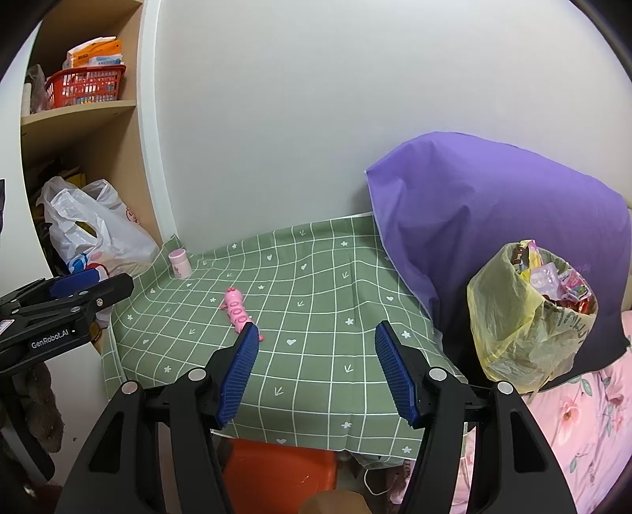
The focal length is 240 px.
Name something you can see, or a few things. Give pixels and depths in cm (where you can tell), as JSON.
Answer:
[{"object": "toy", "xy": [237, 310], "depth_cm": 39.8}, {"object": "yellow-green trash bag", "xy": [514, 316], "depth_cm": 22.8}, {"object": "red basket", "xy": [85, 85]}, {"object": "purple cloth", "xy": [494, 222], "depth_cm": 35.6}]

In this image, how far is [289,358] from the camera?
0.335 metres

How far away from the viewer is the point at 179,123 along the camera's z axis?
1.475 ft

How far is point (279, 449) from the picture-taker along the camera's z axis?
0.565 m

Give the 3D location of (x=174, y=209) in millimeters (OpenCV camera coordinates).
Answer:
(-385, -154, 574)

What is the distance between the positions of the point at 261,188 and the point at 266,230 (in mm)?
104

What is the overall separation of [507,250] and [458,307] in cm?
15.8

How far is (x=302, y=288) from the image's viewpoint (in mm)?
480

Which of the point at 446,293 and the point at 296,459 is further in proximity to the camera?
the point at 296,459

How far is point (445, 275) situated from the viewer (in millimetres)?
424

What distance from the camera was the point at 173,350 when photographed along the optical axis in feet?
1.128

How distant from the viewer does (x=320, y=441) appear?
0.272 metres

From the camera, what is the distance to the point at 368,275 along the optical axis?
17.10 inches

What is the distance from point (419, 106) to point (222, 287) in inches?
22.63

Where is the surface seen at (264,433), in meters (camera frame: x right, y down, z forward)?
(-0.072, 0.238, 0.281)

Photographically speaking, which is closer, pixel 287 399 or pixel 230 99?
pixel 287 399

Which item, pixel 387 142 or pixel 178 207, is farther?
pixel 178 207

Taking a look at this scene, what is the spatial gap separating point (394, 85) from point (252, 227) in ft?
1.520
